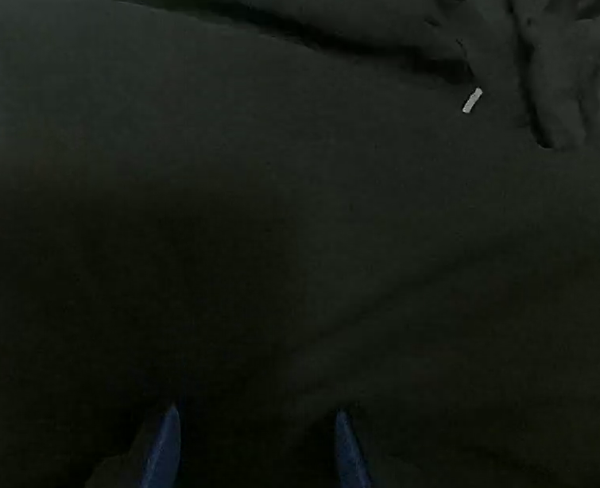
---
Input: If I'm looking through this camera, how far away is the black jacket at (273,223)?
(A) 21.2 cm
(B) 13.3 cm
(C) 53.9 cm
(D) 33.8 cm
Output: (B)
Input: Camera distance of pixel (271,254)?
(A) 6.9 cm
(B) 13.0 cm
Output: (B)
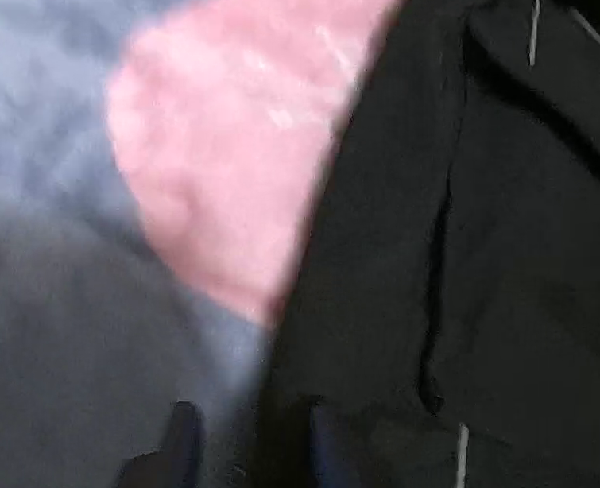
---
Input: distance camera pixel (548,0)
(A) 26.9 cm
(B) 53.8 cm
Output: (A)
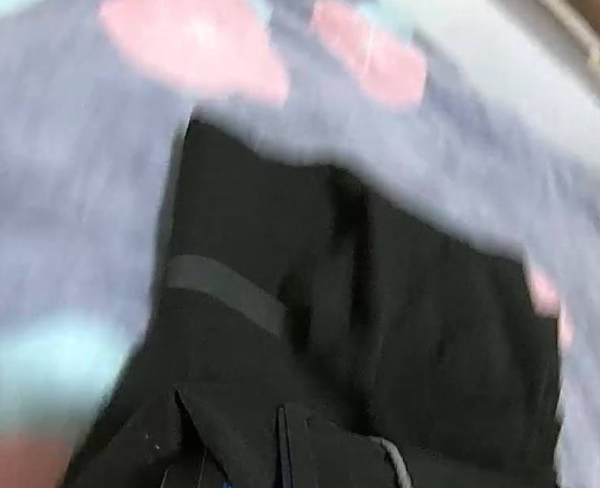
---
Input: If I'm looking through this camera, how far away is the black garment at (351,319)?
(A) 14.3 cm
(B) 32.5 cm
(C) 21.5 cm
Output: (B)
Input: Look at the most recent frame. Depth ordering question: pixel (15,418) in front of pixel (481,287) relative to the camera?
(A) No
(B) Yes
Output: (B)
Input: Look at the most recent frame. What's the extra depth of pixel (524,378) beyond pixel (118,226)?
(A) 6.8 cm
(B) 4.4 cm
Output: (A)
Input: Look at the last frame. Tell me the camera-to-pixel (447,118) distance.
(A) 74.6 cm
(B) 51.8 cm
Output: (A)
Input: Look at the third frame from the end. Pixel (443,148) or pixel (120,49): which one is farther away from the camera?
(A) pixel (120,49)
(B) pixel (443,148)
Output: (B)
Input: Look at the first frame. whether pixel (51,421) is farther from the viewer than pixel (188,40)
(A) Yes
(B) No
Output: (B)
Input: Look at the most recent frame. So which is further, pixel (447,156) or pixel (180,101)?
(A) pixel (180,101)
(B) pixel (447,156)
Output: (B)
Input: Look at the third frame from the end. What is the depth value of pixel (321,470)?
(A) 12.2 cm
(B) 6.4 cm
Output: (A)
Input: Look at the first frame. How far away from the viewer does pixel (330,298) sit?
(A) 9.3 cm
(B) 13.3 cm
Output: (B)
